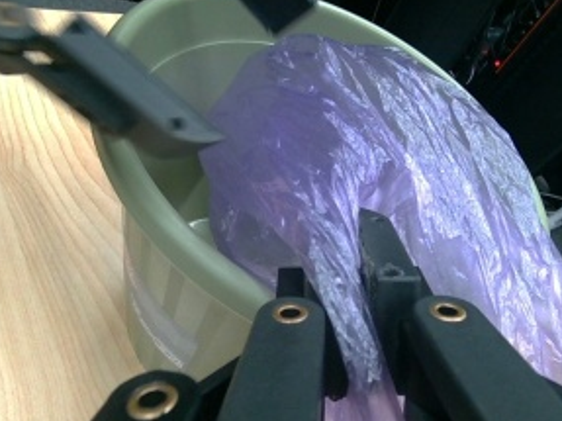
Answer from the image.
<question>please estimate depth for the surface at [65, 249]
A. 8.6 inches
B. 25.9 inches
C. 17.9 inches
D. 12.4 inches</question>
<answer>D. 12.4 inches</answer>
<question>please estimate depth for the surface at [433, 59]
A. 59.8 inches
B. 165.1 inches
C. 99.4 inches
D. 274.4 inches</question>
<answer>A. 59.8 inches</answer>
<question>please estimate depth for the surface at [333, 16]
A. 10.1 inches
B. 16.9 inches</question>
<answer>A. 10.1 inches</answer>
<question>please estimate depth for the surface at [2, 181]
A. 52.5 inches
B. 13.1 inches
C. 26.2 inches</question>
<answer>B. 13.1 inches</answer>
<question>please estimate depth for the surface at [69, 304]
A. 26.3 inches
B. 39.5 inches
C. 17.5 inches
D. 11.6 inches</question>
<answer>D. 11.6 inches</answer>
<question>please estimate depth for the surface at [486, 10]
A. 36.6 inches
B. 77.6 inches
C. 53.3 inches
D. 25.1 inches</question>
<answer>C. 53.3 inches</answer>
